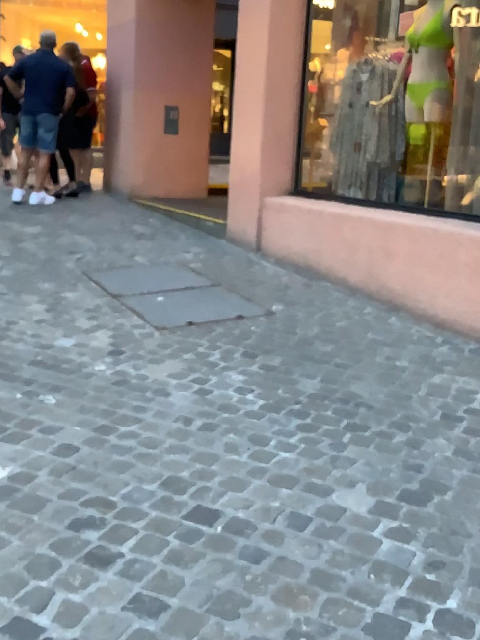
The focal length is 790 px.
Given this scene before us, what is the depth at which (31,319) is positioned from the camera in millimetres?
4206

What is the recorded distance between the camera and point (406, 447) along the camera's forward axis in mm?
2794

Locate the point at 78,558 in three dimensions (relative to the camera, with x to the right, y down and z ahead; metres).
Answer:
(-0.42, 0.62, 2.10)

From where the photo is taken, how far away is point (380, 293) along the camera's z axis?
4.67m

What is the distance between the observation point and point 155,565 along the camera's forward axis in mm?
2078

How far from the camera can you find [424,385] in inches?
133

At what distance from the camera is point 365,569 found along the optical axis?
2087 millimetres

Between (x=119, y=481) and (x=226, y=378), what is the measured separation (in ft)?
3.33

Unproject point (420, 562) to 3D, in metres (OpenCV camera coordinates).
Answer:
(0.46, 0.62, 2.13)

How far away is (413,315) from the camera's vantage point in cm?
439

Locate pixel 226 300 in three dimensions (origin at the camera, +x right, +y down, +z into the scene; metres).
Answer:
(-0.08, -0.11, 4.61)

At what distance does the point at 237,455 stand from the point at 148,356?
3.63ft

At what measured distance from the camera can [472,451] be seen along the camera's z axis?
2.77m

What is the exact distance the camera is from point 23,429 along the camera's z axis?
2.87 meters

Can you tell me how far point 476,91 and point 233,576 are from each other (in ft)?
11.7
